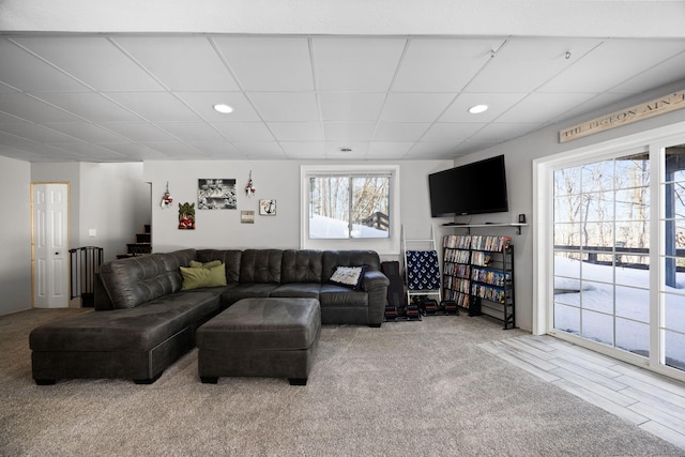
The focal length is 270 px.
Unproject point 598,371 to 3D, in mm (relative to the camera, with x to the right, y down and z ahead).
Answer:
(2278, 1275, 2404)

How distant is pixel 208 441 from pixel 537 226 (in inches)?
151

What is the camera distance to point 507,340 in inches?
123

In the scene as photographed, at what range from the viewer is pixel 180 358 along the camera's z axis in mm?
2670

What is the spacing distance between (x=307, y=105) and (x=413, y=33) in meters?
1.34

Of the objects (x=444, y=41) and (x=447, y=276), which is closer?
(x=444, y=41)

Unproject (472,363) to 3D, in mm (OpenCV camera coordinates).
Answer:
(1236, 1281, 2570)

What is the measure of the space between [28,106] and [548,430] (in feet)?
16.3

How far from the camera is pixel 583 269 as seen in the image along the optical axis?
2971 mm

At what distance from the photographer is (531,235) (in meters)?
3.40

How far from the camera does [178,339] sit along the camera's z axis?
2.59m

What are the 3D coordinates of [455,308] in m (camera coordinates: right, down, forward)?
(1.72, 1.22, 4.12)

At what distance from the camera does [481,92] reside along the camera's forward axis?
2.35m

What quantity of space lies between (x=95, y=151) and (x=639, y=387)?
268 inches

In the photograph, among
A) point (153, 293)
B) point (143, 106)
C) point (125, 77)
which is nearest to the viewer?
point (125, 77)

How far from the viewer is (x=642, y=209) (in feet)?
8.29

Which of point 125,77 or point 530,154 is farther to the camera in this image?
point 530,154

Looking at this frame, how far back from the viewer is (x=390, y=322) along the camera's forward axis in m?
3.78

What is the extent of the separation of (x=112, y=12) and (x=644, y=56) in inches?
127

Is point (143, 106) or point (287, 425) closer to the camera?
point (287, 425)

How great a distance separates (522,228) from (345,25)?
3310 millimetres

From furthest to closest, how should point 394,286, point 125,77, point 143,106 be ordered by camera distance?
1. point 394,286
2. point 143,106
3. point 125,77

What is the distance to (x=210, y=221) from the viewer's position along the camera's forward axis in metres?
4.71
